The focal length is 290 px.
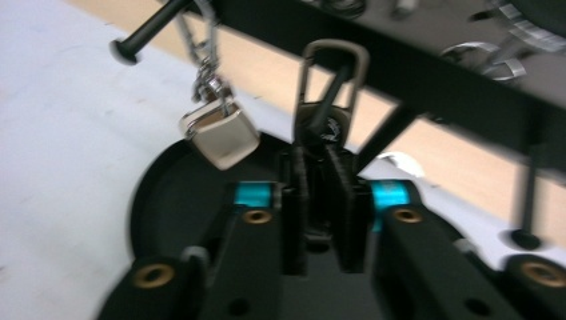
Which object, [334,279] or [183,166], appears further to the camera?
[183,166]

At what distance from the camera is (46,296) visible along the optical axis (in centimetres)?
22.0

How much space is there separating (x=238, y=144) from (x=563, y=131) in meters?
0.14

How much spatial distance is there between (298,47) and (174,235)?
20.0 centimetres

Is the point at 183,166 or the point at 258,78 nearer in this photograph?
the point at 183,166

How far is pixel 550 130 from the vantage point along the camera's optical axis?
0.10 meters

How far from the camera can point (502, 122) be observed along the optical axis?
0.348 feet

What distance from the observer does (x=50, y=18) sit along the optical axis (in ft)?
1.07

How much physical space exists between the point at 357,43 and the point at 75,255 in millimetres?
262

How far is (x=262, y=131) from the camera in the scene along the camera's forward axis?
0.27 metres

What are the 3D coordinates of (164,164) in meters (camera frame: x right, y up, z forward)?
(-0.101, -0.003, 0.250)

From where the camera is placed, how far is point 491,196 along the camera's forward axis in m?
0.29

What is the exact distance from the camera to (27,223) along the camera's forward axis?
0.24 m

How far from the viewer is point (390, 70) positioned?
0.11m

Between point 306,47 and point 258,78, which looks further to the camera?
point 258,78

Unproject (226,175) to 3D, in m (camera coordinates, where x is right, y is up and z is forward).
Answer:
(-0.051, -0.013, 0.266)

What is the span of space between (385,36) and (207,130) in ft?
0.32

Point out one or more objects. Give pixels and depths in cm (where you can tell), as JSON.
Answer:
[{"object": "black rack bar", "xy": [429, 87], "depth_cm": 11.0}, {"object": "grey metal carabiner", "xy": [334, 68]}]
